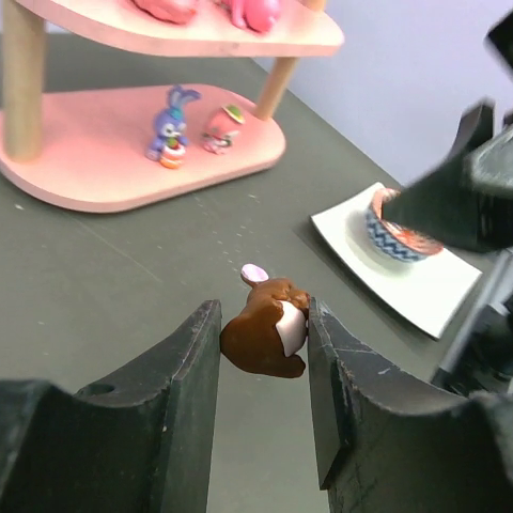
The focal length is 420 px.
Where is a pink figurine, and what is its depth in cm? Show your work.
Position in the image: (259, 15)
Edges: (231, 16), (279, 16)
Size in the image = 279 - 231 = 48 px
True size: about 4.4 cm
Distance = focal length * true size / size in the image = 420 * 4.4 / 48 = 38.5 cm
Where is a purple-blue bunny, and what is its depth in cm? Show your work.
Position in the image: (171, 122)
Edges: (154, 119), (185, 127)
Size in the image = sqrt((185 - 154)^2 + (127 - 119)^2) = 32 px
True size: about 3.4 cm
Distance = focal length * true size / size in the image = 420 * 3.4 / 32 = 44.6 cm
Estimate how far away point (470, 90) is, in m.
0.690
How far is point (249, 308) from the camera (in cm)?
13.7
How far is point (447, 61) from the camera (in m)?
0.695
